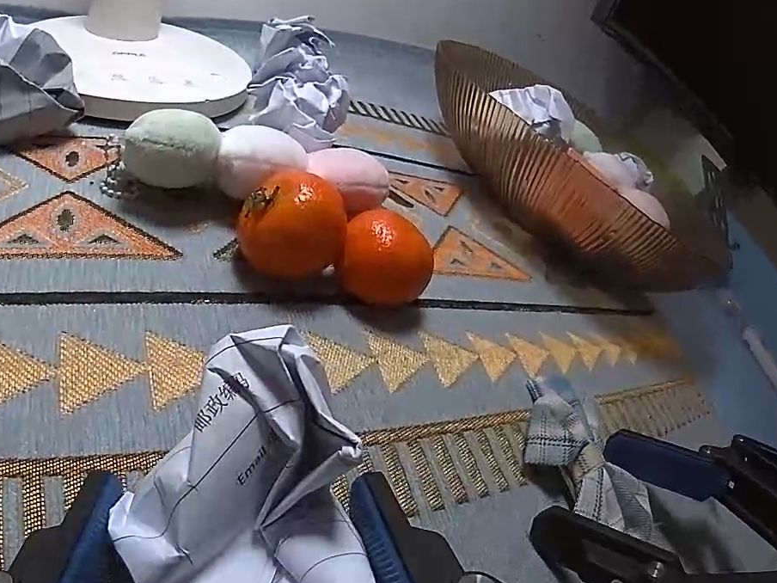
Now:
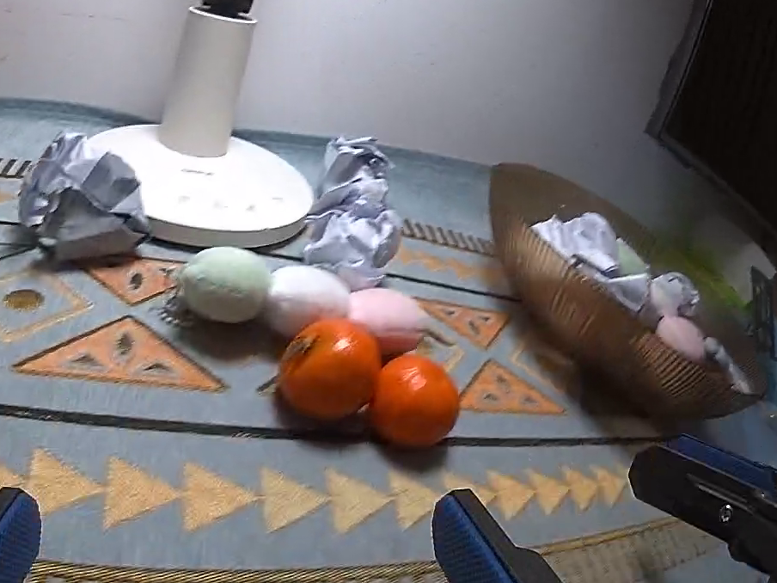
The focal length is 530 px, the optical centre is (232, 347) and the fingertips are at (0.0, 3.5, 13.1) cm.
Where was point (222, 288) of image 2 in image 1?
[169, 146]
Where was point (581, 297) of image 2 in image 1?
[543, 158]
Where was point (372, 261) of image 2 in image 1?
[323, 124]
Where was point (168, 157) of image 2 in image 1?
[97, 43]
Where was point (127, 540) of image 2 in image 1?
[89, 425]
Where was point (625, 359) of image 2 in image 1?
[590, 225]
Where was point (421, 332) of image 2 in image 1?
[384, 189]
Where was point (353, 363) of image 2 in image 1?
[320, 212]
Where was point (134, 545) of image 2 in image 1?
[98, 430]
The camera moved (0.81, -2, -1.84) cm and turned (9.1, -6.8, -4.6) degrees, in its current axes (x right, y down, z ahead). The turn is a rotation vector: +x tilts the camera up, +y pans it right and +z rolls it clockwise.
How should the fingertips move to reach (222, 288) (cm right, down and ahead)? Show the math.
In image 1: (169, 146)
Lens distortion: too large to triangulate
Estimated depth ~ 21.4 cm
Right of the camera = (x - centre x) * depth / focal length = (222 - 232) * 21.4 / 530 = -0.4 cm
Down from the camera = (y - centre y) * depth / focal length = (288 - 347) * 21.4 / 530 = -2.4 cm
From the fingertips = (right, down, depth) - fingertips = (-0.4, -2.4, 21.4) - (0.0, 3.5, 13.1) = (-0.4, -5.9, 8.3) cm
Between the fingers? no
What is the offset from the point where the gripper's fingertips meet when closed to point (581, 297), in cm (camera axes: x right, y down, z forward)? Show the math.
In image 1: (543, 158)
Lens distortion: large, but it mostly cancels out here
Without the rotation = (543, 158) rotated by (-9.1, 6.8, 4.6) degrees = (631, 266)
Shift in x = 631 - 581 = 50 px
Pixels from centre = 631 - 232 = 399 px
Depth = (focal length * move right - pixels from centre * move ahead) / shift = (530 * 0.81 - 399 * (-1.84)) / 50 = (429.3 - (-734.16)) / 50 = 1163.46 / 50 = 23.3 cm
Right of the camera ~ 18.3 cm
Down from the camera ~ -2.6 cm
From the fingertips = (right, down, depth) - fingertips = (18.3, -2.6, 23.3) - (0.0, 3.5, 13.1) = (18.3, -6.1, 10.2) cm
Between the fingers? no
